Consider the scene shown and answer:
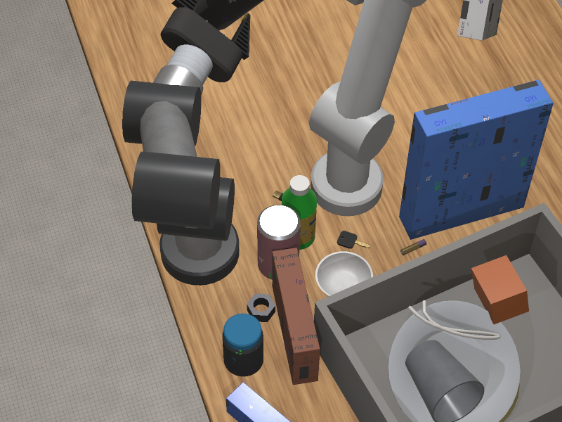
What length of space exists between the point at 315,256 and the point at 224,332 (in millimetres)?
257

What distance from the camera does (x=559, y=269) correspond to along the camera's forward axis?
192.6 centimetres

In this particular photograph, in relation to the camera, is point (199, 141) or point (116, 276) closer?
point (199, 141)

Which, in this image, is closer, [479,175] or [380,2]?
[380,2]

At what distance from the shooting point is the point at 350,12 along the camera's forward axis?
2.316 metres

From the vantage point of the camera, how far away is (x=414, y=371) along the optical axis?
5.770 ft

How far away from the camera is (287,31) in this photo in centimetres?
228.7

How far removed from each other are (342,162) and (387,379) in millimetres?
350

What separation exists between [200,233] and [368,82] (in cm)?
33.8

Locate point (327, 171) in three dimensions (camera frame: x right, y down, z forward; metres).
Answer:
(0.076, -0.064, 2.029)

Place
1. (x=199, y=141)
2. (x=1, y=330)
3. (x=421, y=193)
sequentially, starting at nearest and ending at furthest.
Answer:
1. (x=421, y=193)
2. (x=199, y=141)
3. (x=1, y=330)

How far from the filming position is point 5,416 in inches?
101.74

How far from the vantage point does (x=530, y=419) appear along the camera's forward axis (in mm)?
1704

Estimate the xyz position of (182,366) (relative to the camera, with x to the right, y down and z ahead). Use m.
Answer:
(-0.211, 0.331, 2.655)

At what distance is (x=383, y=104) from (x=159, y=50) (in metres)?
0.421

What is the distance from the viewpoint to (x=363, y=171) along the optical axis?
199.8 cm

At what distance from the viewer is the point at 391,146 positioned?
2132mm

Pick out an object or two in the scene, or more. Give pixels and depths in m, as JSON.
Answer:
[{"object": "nut", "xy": [263, 301], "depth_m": 1.938}, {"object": "jar", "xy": [243, 344], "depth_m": 1.797}]
